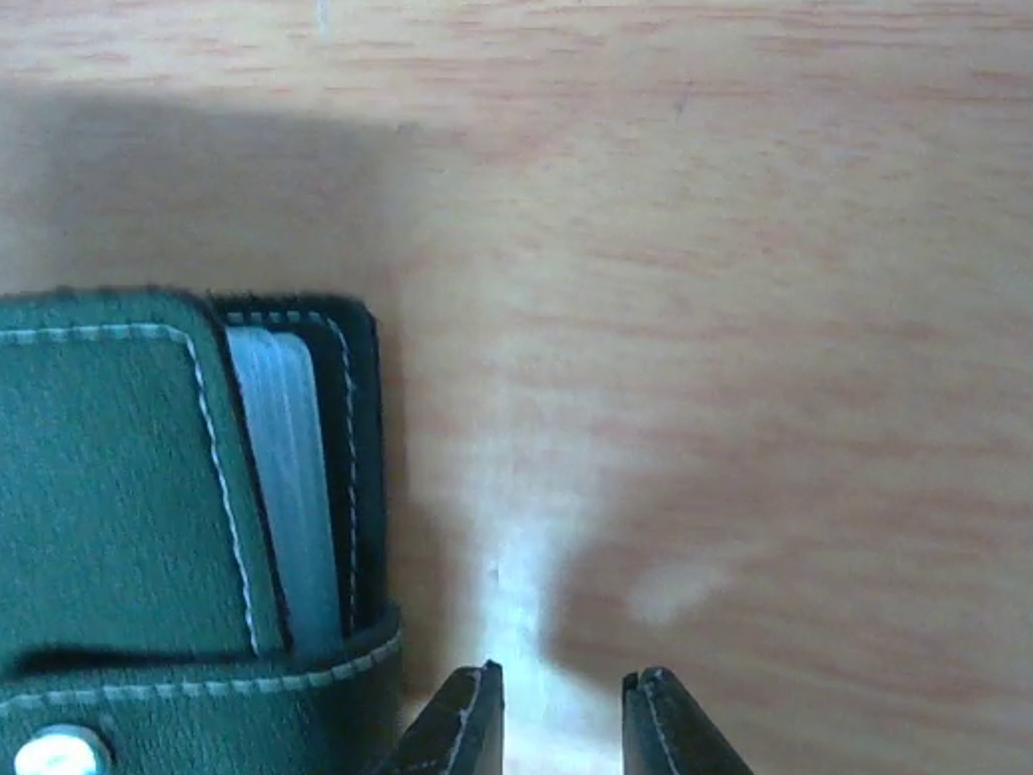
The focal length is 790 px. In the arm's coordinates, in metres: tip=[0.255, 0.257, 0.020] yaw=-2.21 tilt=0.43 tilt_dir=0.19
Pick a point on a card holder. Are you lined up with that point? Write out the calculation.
Card holder: pixel (138, 750)
Where the gripper would land: (587, 669)
Offset right in the image: about -0.042 m
Offset up in the image: about 0.000 m
Image right, in the arm's axes = (cos(yaw), sin(yaw)) = (cos(-2.21), sin(-2.21)) = (-0.597, -0.803)
Image up, in the arm's axes = (-sin(yaw), cos(yaw)) = (0.803, -0.597)
Move = offset right * image right + offset up * image up = -0.042 * (-0.597, -0.803) + 0.000 * (0.803, -0.597) = (0.025, 0.034) m
New position = tip + move = (0.255, 0.257) + (0.025, 0.034) = (0.280, 0.291) m
Distance to move = sqrt(0.025^2 + 0.034^2) = 0.042 m
Lined up (within 0.02 m)? 0.042 >= 0.02, so no
